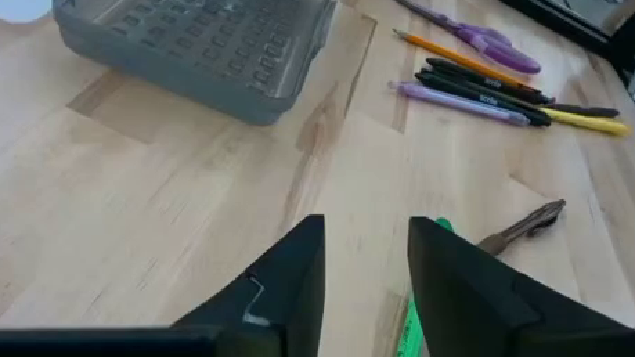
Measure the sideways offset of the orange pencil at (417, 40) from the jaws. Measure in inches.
2.7 to the right
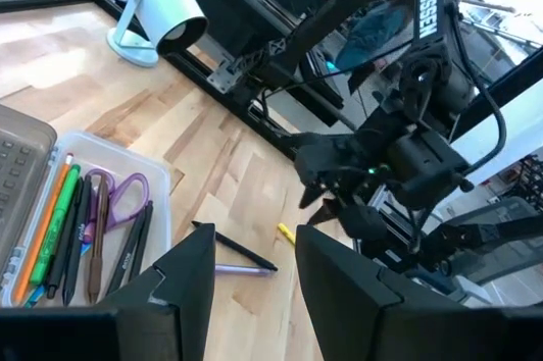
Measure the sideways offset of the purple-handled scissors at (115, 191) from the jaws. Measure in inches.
5.6 to the left
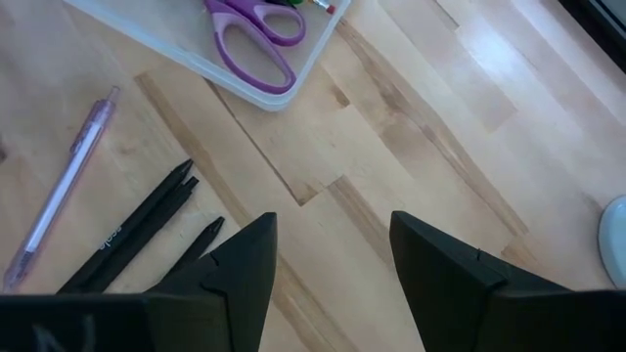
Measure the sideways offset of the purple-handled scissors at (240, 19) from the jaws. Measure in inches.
2.7 to the left
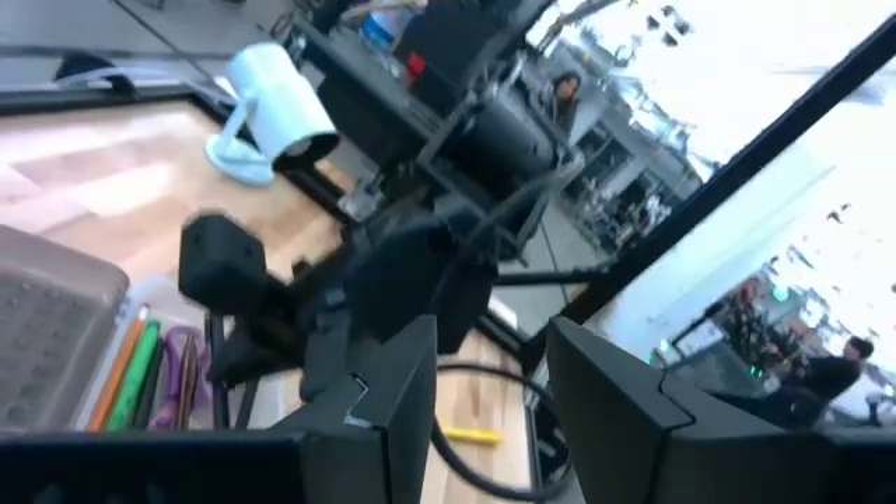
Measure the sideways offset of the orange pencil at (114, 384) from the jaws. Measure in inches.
9.8 to the left
